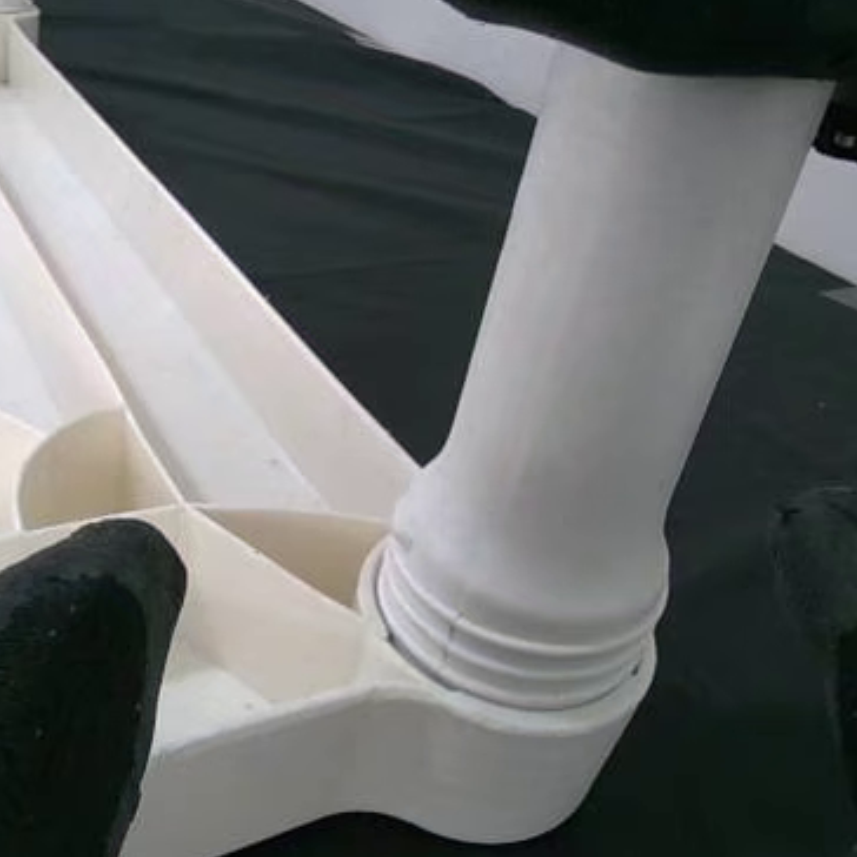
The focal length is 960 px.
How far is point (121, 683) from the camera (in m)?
0.08
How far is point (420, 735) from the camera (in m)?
0.17
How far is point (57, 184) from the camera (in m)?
0.41
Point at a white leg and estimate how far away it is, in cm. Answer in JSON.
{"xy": [521, 566], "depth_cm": 16.0}
